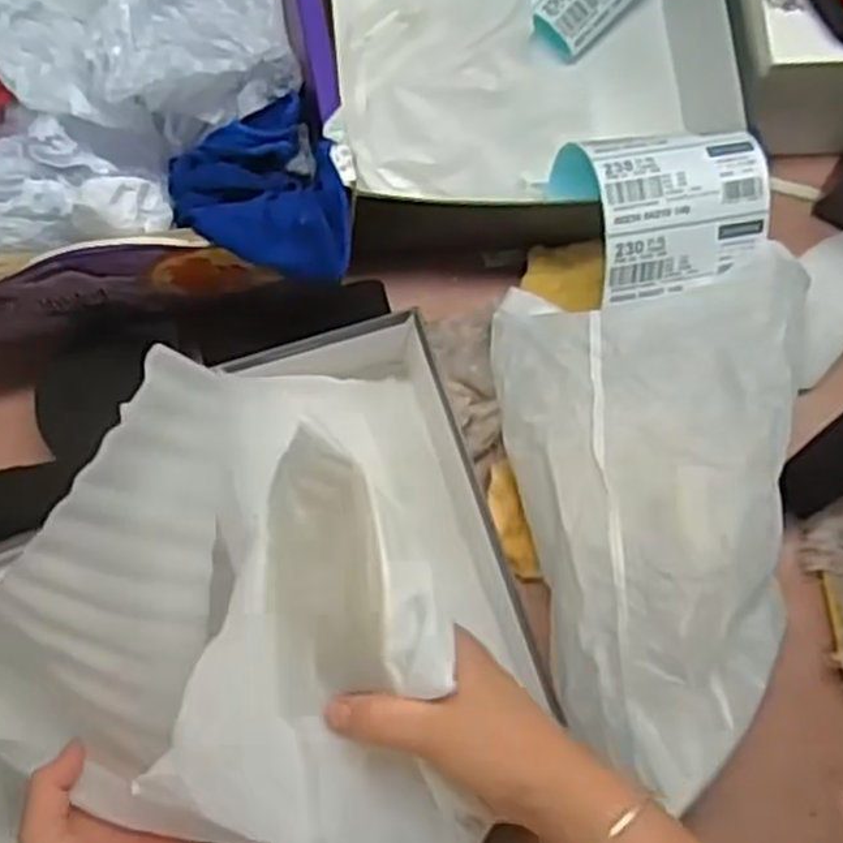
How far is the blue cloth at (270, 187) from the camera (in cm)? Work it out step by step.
Edge pixels: (292, 92), (291, 278)
Physical span: about 10.4 cm
Apparent span = sqrt((292 - 291)^2 + (278 - 92)^2) = 186 px
Focal length: about 960 px
Distance from the camera = focal length * physical span / apparent span = 960 * 10.4 / 186 = 53.7 cm
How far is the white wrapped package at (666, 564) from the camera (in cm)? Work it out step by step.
Edge pixels: (674, 293), (674, 814)
Physical span: about 31.5 cm
Apparent span = 814 - 293 = 521 px
Distance from the camera = focal length * physical span / apparent span = 960 * 31.5 / 521 = 58.0 cm
